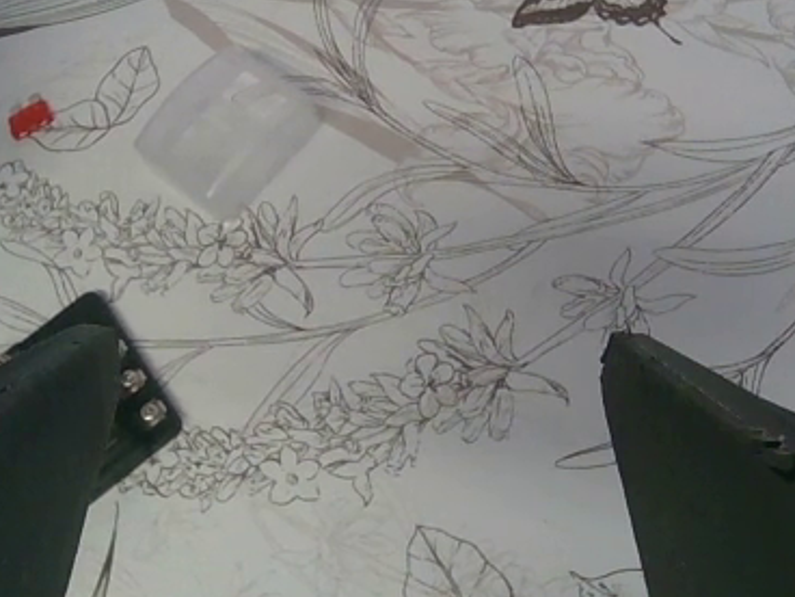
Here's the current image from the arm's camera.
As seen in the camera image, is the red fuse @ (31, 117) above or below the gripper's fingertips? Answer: Above.
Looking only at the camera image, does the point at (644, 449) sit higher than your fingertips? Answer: No.
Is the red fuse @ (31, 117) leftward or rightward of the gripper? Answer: Left.
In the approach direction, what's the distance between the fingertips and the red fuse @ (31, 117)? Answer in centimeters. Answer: 20.2 cm.
